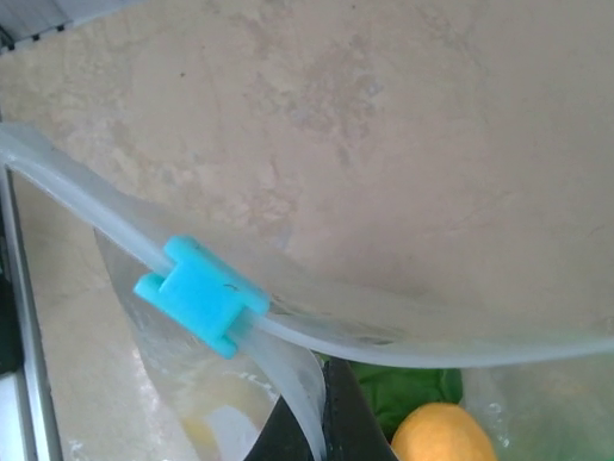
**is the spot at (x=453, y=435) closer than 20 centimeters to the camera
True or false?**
false

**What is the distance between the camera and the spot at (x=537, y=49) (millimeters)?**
437 millimeters

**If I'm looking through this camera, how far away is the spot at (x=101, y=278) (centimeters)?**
41.0 centimeters

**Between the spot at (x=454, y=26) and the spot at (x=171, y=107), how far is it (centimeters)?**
29.1 centimeters

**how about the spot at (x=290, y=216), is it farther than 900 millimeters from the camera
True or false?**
false

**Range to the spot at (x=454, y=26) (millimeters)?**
457 millimeters

